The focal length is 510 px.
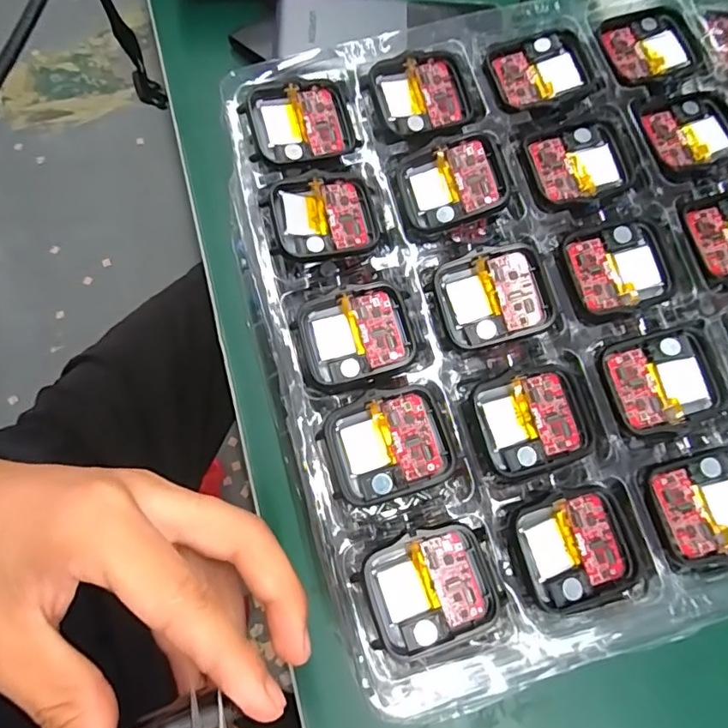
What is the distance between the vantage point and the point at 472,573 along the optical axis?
0.182 meters

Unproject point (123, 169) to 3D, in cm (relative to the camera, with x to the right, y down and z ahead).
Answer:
(-51.4, -41.5, 107.4)

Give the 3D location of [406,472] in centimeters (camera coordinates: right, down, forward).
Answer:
(1.5, 3.9, 18.7)

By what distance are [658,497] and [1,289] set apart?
3.956ft

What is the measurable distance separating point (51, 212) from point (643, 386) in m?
1.174

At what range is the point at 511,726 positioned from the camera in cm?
25.2

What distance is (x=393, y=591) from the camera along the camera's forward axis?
0.181 m

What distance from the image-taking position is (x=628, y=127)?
0.743 ft

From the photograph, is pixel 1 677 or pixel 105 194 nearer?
pixel 1 677

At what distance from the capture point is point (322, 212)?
21.7 cm

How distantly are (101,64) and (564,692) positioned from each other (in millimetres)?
1370

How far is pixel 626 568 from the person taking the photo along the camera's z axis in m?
0.187

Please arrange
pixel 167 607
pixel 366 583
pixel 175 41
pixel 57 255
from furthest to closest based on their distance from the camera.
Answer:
pixel 57 255 > pixel 175 41 > pixel 366 583 > pixel 167 607

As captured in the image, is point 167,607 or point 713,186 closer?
point 167,607

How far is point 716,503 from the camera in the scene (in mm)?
196

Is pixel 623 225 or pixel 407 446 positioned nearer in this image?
pixel 407 446

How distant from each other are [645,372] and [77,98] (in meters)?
1.286

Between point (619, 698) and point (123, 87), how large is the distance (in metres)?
1.327

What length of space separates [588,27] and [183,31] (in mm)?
263

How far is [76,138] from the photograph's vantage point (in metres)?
1.082

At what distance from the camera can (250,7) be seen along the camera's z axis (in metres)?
0.337

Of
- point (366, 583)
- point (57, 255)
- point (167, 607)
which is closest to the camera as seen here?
point (167, 607)

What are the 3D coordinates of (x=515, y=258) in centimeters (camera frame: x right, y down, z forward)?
(6.1, -4.2, 20.4)
